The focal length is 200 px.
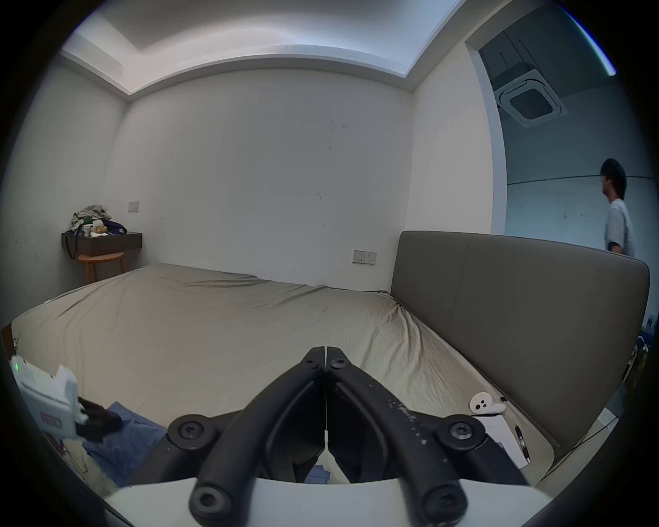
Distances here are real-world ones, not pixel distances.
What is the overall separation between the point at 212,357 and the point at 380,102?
198.3 centimetres

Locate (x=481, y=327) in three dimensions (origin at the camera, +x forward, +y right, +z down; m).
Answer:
(0.544, 0.553, 0.231)

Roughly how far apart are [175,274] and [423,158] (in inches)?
76.92

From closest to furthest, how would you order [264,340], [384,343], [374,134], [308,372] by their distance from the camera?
[308,372] < [264,340] < [384,343] < [374,134]

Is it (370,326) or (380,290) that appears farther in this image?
(380,290)

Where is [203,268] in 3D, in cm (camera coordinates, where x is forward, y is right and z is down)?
(135.3, -101.0, 3.5)

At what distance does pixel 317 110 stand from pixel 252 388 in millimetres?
1732

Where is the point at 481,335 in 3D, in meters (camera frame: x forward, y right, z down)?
(0.536, 0.551, 0.259)

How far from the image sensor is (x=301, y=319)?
85.7cm

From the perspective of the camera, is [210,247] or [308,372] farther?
[210,247]

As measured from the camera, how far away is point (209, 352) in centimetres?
49.3

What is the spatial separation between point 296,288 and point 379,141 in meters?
1.282

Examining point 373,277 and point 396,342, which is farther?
point 373,277

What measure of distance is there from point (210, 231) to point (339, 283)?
3.531 feet

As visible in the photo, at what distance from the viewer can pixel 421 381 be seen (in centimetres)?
49.7

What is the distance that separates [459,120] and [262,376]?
1.488 metres

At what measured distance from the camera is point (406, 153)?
4.376 ft

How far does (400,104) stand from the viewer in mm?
1254

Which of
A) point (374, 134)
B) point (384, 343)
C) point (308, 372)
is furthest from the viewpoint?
point (374, 134)

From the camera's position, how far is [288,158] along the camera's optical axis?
1279 mm

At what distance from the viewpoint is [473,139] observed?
0.666 meters

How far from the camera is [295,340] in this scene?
2.231 feet

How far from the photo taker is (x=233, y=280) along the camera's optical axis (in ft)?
3.985
